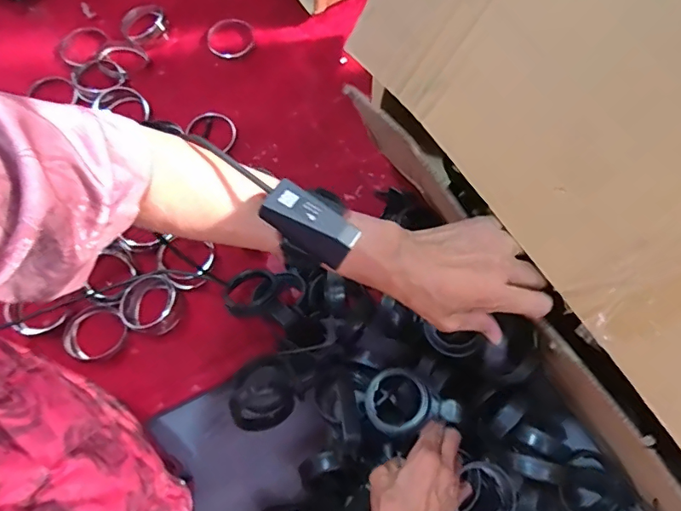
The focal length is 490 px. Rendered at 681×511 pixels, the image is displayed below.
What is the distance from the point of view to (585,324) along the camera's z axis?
0.371m

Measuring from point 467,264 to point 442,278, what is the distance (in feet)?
0.078

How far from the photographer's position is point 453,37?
37.6 centimetres

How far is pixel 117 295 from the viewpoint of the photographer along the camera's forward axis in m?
0.655

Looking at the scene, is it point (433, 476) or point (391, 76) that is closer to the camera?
point (391, 76)

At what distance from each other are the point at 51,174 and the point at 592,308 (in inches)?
14.78

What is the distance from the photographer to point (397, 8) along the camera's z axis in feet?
1.270

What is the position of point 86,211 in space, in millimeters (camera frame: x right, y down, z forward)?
(-160, -28, 319)

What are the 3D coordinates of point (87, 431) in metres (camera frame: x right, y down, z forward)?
(-0.144, 0.101, 0.288)

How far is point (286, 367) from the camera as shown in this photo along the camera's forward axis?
1.933ft

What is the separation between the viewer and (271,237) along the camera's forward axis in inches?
14.90

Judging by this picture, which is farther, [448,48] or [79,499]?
[448,48]

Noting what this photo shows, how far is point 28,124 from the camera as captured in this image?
27.7 centimetres

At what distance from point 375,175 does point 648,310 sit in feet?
1.393

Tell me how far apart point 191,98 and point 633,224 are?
632mm

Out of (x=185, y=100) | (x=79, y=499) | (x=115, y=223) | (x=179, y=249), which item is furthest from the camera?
(x=185, y=100)

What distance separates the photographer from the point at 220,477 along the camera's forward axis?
60.3 cm

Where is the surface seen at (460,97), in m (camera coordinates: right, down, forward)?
(0.098, -0.128, 0.394)

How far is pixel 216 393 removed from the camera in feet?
2.072

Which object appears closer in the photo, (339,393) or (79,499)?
(79,499)

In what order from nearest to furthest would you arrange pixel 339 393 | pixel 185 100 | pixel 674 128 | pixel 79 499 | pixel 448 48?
pixel 79 499
pixel 674 128
pixel 448 48
pixel 339 393
pixel 185 100

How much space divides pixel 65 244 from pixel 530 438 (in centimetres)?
47.5

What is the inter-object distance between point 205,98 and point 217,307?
0.319 meters
